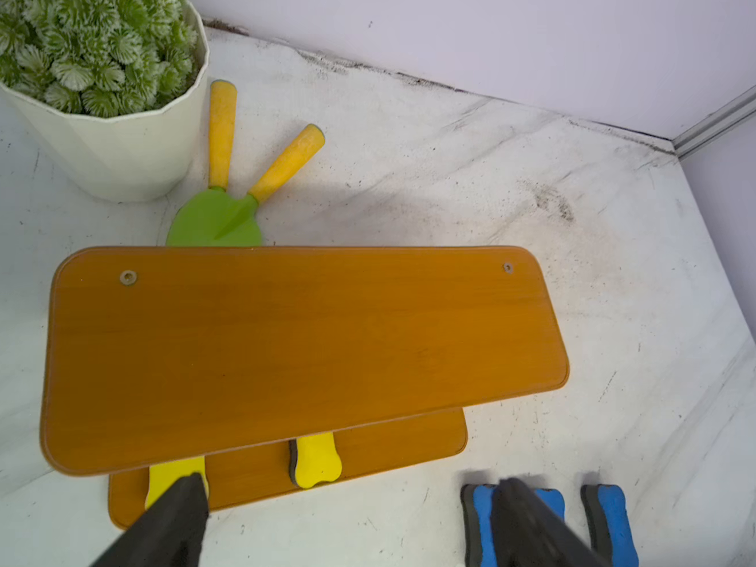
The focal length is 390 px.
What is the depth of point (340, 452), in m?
0.326
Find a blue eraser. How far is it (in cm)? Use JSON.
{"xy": [475, 494], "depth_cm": 34.3}
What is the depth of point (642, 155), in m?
0.676
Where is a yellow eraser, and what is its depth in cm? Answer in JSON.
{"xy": [315, 461], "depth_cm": 29.7}
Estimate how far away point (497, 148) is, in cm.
54.5
